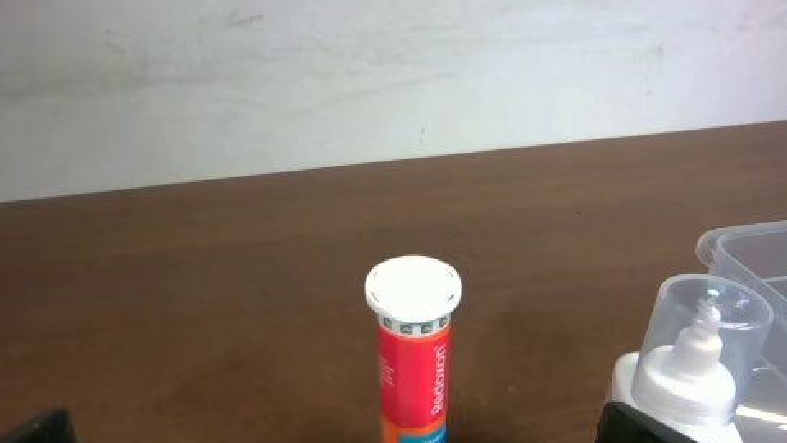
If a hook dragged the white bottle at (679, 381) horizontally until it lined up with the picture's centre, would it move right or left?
left
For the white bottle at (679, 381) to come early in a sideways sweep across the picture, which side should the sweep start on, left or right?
right
